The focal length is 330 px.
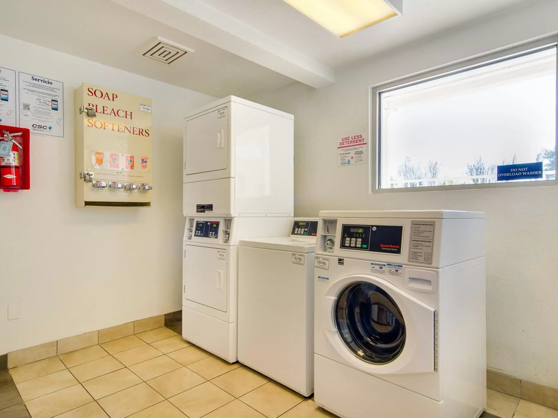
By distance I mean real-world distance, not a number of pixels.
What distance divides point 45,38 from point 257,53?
1554mm

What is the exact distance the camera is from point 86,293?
270cm

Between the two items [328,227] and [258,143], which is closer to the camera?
[328,227]

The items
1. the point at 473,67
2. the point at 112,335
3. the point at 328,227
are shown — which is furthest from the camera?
the point at 112,335

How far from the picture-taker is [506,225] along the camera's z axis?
6.64ft

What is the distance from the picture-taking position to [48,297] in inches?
98.3

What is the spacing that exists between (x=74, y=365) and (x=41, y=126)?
1809 millimetres

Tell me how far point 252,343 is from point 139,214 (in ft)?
5.27

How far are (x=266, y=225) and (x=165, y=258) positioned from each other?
119 centimetres

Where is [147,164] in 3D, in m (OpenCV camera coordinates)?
(-1.16, -0.40, 2.87)

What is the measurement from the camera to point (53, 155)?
2.53 meters

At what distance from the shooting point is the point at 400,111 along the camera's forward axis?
8.56ft

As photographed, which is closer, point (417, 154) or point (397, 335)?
point (397, 335)

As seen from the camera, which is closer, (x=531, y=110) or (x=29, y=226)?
(x=531, y=110)

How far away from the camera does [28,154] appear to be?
232cm

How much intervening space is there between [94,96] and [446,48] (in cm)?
265

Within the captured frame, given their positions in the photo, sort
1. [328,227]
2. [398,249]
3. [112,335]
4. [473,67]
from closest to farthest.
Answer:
1. [398,249]
2. [328,227]
3. [473,67]
4. [112,335]

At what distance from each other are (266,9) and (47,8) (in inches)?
53.1

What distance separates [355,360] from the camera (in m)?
1.64

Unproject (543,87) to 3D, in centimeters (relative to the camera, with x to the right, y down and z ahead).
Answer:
(157, -72, 197)

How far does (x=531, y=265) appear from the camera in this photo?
1.94 m

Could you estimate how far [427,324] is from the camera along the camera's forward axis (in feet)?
4.60

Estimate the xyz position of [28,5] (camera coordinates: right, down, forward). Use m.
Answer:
(-1.52, -1.24, 1.96)
